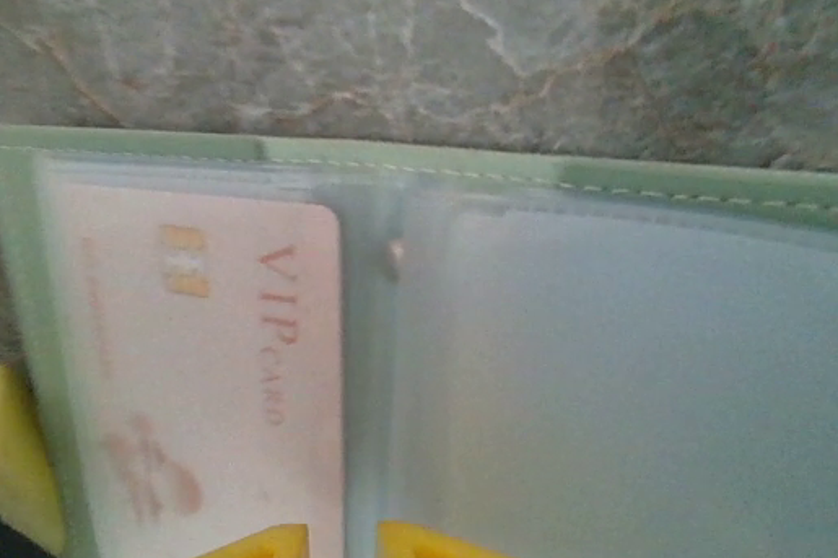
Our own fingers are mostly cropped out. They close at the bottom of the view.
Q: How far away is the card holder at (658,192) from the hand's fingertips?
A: 2.5 inches.
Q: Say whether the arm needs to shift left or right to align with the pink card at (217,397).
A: Left.
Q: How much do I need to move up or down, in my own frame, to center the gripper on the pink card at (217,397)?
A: 0.2 inches up.
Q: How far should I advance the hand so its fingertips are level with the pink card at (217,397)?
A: 1.3 inches.
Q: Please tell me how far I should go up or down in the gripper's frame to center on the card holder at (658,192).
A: 2.0 inches up.
